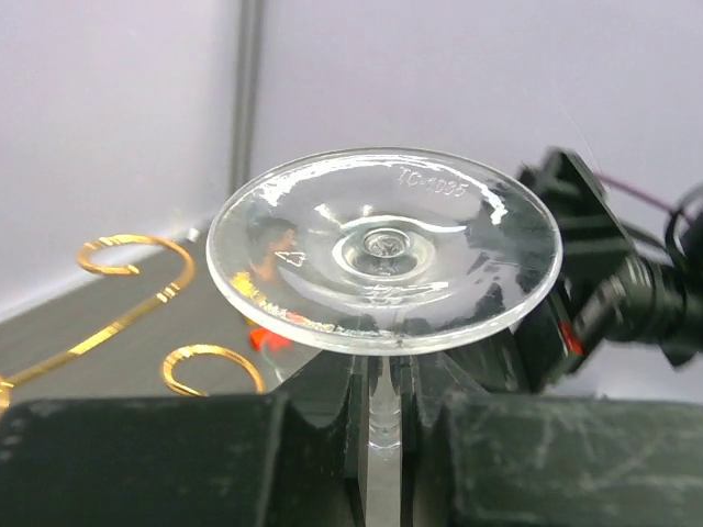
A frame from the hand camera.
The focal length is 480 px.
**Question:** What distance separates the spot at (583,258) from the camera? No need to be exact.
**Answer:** Close to 20 centimeters.

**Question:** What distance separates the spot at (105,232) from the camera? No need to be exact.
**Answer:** Close to 74 centimeters.

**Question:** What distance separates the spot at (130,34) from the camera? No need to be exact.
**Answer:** Close to 63 centimeters.

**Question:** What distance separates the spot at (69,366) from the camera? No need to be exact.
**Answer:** Close to 59 centimeters.

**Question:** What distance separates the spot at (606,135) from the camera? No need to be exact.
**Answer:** Close to 56 centimeters.

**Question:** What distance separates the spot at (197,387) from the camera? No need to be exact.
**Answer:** Close to 60 centimeters.

